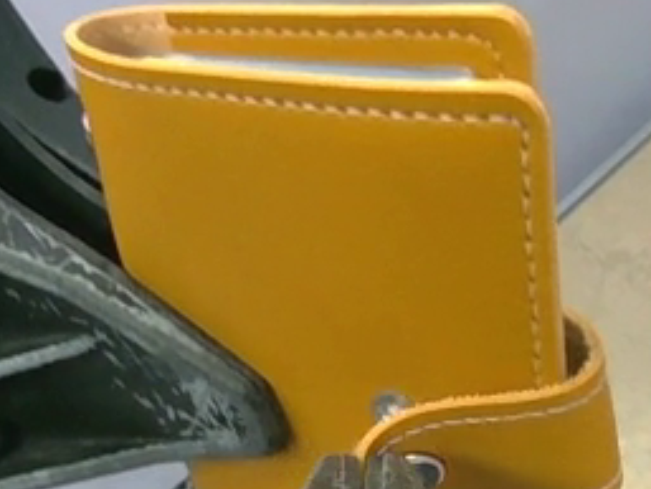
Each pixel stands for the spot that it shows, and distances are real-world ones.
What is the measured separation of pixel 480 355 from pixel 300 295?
2.8 centimetres

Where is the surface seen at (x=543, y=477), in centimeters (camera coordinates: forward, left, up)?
(14.9, -3.0, -3.2)

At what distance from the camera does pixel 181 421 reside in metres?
0.18

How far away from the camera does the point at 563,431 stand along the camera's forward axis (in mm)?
145

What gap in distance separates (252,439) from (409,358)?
33mm

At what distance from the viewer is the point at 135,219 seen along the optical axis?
0.17m

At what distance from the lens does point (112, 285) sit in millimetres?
177

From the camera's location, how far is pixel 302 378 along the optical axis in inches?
6.62

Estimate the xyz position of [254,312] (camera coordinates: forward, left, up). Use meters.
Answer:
(0.168, 0.011, -0.011)

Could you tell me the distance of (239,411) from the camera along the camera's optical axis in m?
0.17

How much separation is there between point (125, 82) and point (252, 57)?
0.060 ft

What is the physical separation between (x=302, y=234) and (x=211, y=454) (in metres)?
0.05

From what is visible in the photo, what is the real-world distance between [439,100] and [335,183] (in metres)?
0.02

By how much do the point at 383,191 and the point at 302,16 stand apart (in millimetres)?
28

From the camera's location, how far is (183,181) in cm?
16.3

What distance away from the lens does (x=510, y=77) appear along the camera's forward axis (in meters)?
0.14

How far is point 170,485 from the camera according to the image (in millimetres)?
869

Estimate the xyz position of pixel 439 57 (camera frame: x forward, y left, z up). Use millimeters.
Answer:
(145, -15, 24)
